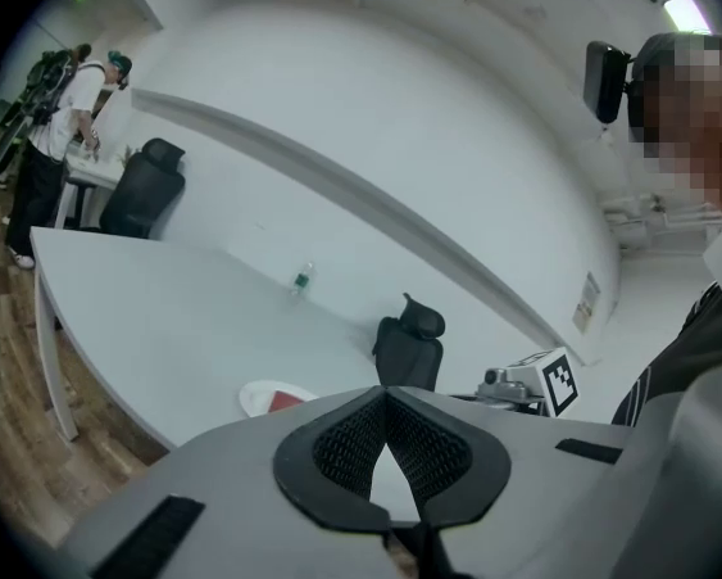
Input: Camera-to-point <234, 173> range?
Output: 101.6 cm
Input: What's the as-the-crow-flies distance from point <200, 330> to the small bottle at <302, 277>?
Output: 71.3 cm
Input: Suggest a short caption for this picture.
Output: Gripper's view of a workroom
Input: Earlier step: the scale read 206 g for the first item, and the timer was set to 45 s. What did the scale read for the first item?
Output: The scale read 206 g for the first item.
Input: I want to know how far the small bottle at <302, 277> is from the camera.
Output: 105.0 cm
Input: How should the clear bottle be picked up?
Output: Grip it gently around the middle and keep it upright
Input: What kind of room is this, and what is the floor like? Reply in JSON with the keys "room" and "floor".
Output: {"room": "office or workroom with white walls", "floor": "brown wood-look planks"}
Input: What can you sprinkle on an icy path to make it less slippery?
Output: Salt or sand
